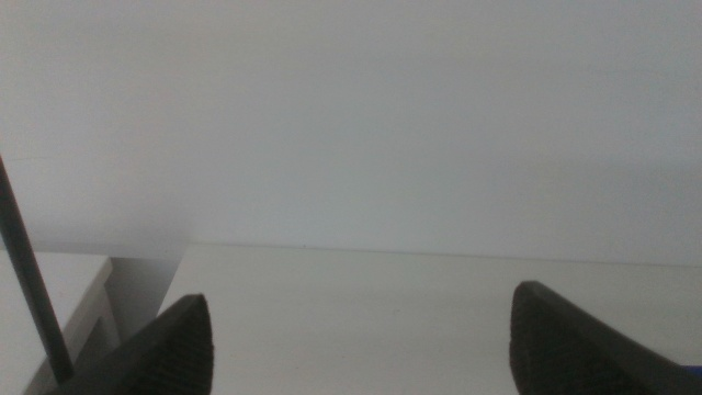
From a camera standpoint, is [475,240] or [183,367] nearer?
[183,367]

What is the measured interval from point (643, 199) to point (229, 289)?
22.42 inches

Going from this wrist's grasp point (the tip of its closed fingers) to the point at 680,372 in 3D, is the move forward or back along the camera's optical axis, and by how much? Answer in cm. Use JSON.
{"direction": "back", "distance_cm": 4.2}

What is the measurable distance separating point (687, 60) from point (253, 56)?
506mm

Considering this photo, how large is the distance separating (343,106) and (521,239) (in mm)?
322

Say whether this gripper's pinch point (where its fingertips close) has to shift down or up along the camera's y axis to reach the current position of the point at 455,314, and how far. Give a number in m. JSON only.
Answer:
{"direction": "down", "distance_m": 0.117}

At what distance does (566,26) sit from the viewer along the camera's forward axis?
564 mm

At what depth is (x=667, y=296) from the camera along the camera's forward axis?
668 mm

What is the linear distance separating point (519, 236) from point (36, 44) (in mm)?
666

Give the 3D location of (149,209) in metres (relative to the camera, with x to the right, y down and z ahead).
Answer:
(-0.291, 0.013, 0.701)

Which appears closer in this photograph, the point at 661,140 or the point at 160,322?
the point at 160,322

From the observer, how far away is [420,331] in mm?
606

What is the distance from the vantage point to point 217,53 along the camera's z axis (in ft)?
1.923

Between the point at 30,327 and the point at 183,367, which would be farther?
the point at 30,327

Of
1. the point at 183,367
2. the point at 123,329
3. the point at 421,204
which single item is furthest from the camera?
the point at 123,329

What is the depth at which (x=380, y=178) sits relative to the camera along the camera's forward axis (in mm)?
670

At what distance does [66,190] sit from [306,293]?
362mm

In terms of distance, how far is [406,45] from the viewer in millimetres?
578

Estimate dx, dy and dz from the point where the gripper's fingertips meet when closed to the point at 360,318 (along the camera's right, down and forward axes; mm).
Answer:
(1, 120, 504)

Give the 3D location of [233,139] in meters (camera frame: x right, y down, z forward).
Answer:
(-0.160, -0.078, 0.643)

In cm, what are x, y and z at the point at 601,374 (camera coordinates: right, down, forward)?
(3.9, 2.8, 8.0)

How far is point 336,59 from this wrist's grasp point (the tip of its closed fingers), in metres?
0.509

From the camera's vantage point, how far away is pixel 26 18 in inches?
22.45

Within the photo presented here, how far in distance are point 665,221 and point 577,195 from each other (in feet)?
0.441

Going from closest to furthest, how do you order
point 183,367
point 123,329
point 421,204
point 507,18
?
1. point 183,367
2. point 507,18
3. point 421,204
4. point 123,329

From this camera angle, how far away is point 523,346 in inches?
4.35

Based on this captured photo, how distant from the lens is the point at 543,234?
2.324 feet
